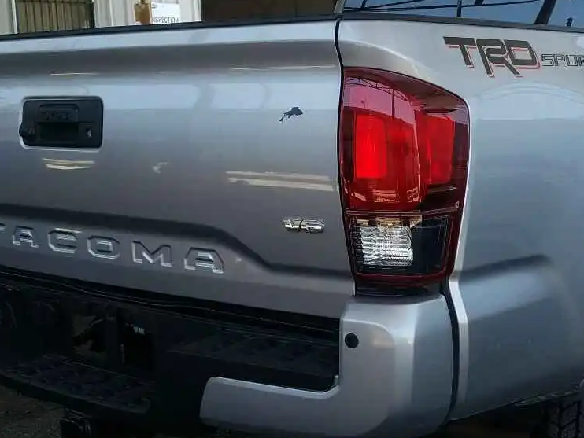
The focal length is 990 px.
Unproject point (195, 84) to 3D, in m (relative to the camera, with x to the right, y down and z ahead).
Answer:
(-0.22, -0.31, 2.29)

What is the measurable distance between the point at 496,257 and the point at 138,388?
0.95 m

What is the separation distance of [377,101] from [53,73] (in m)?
1.03

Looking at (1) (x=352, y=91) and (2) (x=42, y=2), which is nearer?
(1) (x=352, y=91)

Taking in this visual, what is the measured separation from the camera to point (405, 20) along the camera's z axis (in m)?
1.99

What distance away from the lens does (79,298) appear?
2665mm

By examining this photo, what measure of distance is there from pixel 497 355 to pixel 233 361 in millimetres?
576

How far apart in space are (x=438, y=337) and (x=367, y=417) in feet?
0.71

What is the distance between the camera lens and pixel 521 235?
6.97 feet

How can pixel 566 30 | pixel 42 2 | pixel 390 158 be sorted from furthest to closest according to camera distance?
1. pixel 42 2
2. pixel 566 30
3. pixel 390 158

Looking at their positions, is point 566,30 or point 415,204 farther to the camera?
point 566,30

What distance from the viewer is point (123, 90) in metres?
2.45

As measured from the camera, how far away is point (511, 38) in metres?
2.19

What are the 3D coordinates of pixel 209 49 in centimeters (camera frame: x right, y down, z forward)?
(-18, -38, 225)

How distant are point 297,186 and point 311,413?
48 cm

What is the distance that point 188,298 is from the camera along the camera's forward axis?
243cm

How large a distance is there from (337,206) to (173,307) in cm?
64

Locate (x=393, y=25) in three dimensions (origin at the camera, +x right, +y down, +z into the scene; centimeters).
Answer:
(21, -39, 198)

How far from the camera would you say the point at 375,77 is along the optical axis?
6.48 feet

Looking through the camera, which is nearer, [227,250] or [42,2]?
[227,250]

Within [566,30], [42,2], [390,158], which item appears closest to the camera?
[390,158]

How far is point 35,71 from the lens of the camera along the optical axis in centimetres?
268

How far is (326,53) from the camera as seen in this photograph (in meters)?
2.03
